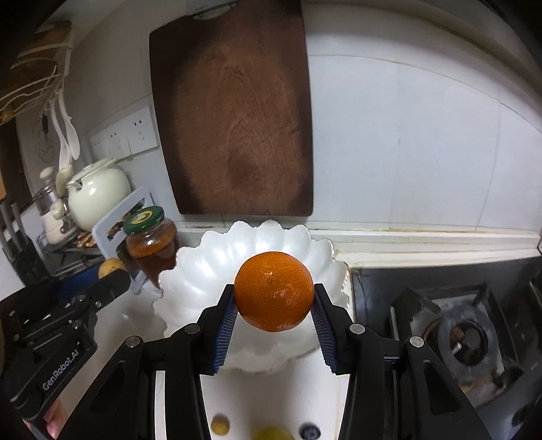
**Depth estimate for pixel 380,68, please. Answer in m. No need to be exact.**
0.21 meters

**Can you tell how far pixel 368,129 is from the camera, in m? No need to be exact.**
0.28 meters

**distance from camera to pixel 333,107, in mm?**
268 millimeters

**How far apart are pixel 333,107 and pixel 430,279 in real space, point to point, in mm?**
342 millimeters

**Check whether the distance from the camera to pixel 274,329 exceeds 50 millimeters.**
Yes

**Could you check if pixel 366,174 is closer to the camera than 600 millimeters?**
Yes

